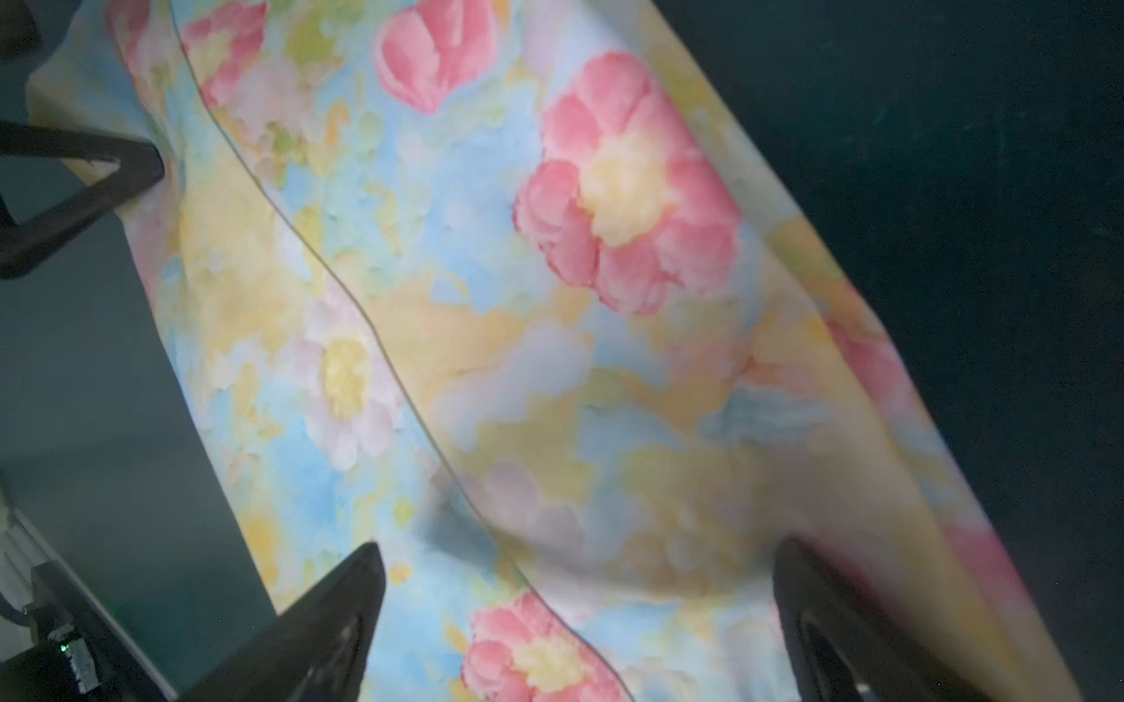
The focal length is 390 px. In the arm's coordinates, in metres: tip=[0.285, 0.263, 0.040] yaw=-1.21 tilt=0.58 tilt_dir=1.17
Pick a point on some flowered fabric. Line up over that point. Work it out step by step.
Flowered fabric: at (556, 308)
Spot straight below the gripper: (595, 533)
Offset right in the image ≈ -0.005 m
Offset up in the image ≈ 0.058 m
Image right, in the arm's axes = (cos(yaw), sin(yaw)) = (cos(-1.21), sin(-1.21)) = (0.353, -0.936)
Image up, in the arm's axes = (-sin(yaw), cos(yaw)) = (0.936, 0.353)
Move = offset right * image right + offset up * image up = -0.005 * (0.353, -0.936) + 0.058 * (0.936, 0.353) = (0.053, 0.025) m
Target = tip + move = (0.285, 0.263) + (0.053, 0.025) = (0.338, 0.288) m
Distance to move = sqrt(0.053^2 + 0.025^2) = 0.059 m
Lined up to begin with (within 0.02 m)? 0.059 >= 0.02, so no
